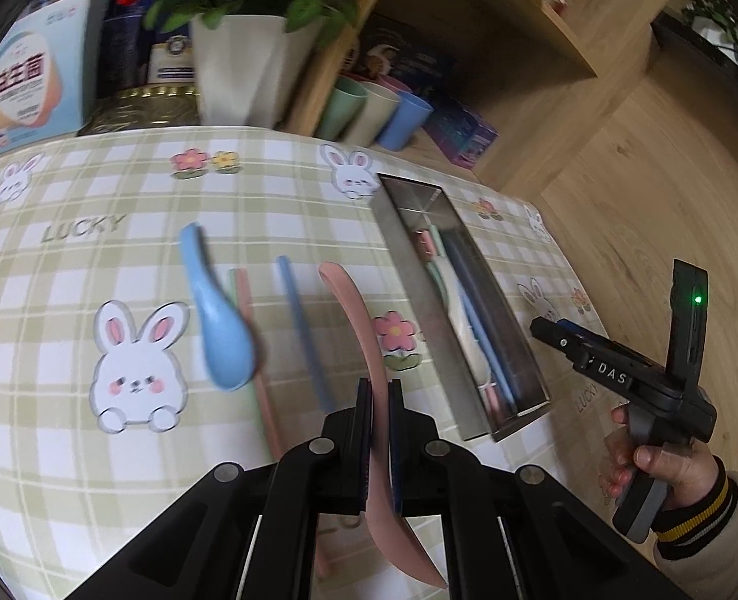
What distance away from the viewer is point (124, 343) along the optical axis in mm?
159

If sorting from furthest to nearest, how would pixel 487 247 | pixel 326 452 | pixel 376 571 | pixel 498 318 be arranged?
pixel 487 247 → pixel 498 318 → pixel 376 571 → pixel 326 452

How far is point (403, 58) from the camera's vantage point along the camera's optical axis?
0.511m

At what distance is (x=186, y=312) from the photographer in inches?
7.58

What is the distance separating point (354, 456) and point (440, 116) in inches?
29.11

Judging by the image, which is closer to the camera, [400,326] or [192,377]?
[192,377]

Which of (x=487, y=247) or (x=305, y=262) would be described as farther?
(x=487, y=247)

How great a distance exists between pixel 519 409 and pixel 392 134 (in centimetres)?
47.0

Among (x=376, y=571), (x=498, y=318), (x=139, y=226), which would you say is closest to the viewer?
(x=376, y=571)

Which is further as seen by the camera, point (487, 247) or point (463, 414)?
point (487, 247)

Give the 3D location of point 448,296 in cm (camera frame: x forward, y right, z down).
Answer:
(27.9, 7.3, -0.4)

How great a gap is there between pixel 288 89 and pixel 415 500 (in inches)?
17.34

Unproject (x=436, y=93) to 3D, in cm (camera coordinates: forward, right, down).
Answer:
(61.2, 15.9, -50.1)

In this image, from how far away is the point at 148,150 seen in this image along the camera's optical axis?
254 mm

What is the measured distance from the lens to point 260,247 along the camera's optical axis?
250mm

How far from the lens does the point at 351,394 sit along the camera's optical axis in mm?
214

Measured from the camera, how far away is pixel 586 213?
1.694ft

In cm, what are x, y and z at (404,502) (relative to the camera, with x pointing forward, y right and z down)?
(6.2, 0.8, 4.8)

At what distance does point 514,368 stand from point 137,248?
359 millimetres

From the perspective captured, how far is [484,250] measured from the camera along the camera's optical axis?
0.407m

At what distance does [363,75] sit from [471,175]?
0.317 m

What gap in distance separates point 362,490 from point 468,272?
0.971 ft

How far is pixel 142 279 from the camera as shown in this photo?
0.188 metres
